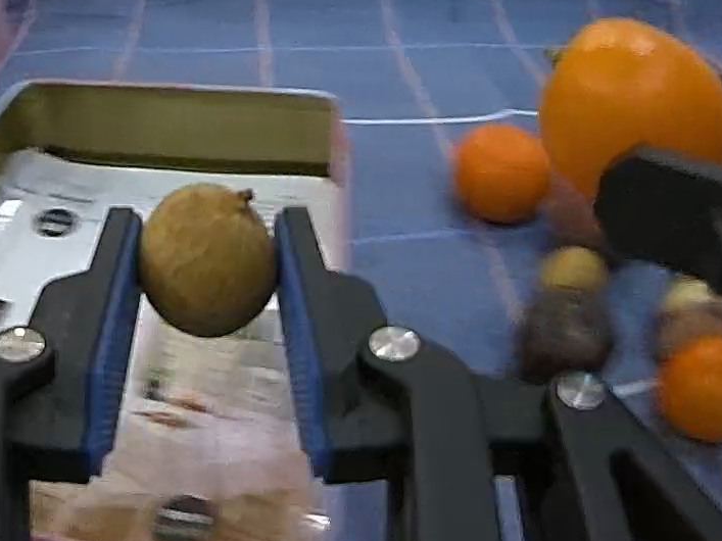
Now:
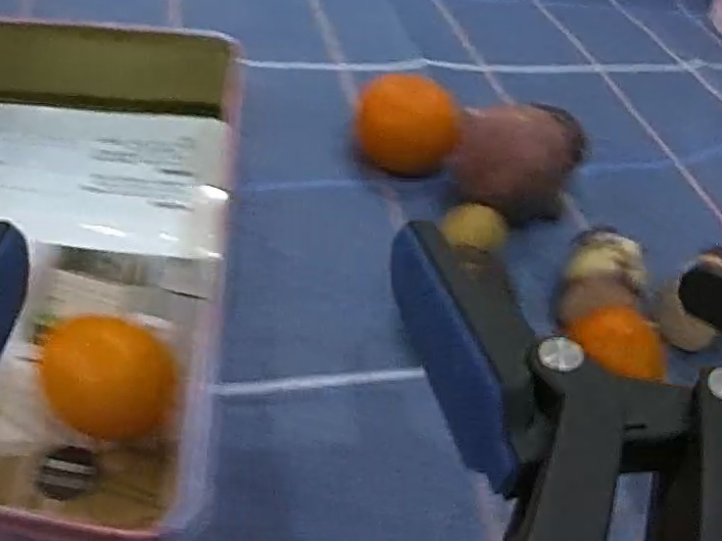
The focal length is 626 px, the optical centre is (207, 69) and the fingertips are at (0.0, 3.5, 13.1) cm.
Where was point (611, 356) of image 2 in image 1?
[706, 385]
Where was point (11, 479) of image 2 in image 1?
[126, 529]
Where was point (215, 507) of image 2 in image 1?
out of view
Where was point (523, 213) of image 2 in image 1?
[619, 253]
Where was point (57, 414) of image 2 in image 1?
[173, 466]
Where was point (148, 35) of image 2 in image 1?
[248, 95]
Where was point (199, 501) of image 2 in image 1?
out of view
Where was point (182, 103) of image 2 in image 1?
[280, 162]
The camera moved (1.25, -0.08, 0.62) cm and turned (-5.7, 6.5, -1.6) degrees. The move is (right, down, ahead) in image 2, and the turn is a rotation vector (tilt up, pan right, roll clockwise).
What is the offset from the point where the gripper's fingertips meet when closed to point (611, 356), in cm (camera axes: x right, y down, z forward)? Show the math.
Same point in image 1: (706, 385)
Lens distortion: too large to triangulate
Depth ≈ 15.0 cm
Right of the camera ≈ 12.6 cm
Down from the camera ≈ 9.0 cm
From the fingertips = (right, down, depth) - fingertips = (12.6, 9.0, 15.0) - (0.0, 3.5, 13.1) = (12.6, 5.5, 1.9) cm
Between the fingers? no
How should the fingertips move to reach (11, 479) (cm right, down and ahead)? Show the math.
Same point in image 1: (126, 529)
Lens distortion: too large to triangulate
Depth ≈ 14.2 cm
Right of the camera ≈ -5.5 cm
Down from the camera ≈ 11.5 cm
From the fingertips = (right, down, depth) - fingertips = (-5.5, 11.5, 14.2) - (0.0, 3.5, 13.1) = (-5.5, 8.0, 1.1) cm
Between the fingers? no
